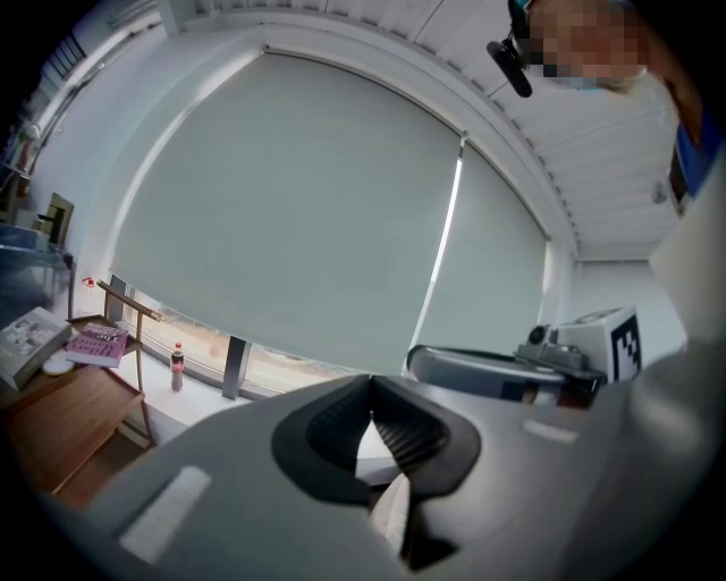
Along the viewing direction, how far away is the point at (302, 378) (centimeters)? No need to be exact. Just the number.
87

For this image, determine the depth of the point at (314, 170). [centimeters] No need to be exact. Just the number.
68

Estimate the camera's range to the point at (220, 327). [centimeters] No need to be exact. Just the number.
58

what is distance between the point at (328, 291) and the point at (302, 378)
[centimeters] No need to be exact. Just the number.
56

The point at (328, 291) vs the point at (283, 371), which is nearer the lens?
point at (328, 291)

If you measured straight from the point at (435, 150) to the point at (314, 170) with a ruler, what would you get (centimeters)? No need to be exact. Just the number.
80

